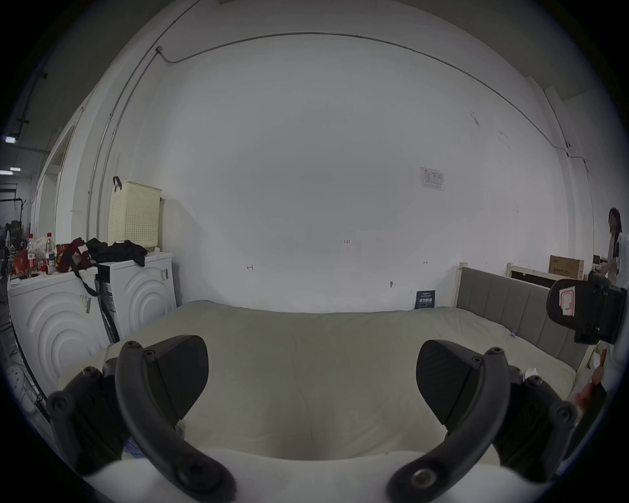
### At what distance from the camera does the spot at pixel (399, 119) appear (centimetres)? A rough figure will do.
It's 113cm away.

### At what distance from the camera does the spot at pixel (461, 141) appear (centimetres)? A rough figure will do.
It's 114cm away.

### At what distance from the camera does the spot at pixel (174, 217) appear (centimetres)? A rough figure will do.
It's 119cm away.

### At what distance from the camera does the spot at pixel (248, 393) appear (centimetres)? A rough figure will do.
It's 44cm away.

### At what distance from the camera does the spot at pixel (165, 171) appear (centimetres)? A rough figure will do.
It's 116cm away.

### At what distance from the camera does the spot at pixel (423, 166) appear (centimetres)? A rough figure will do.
It's 117cm away.

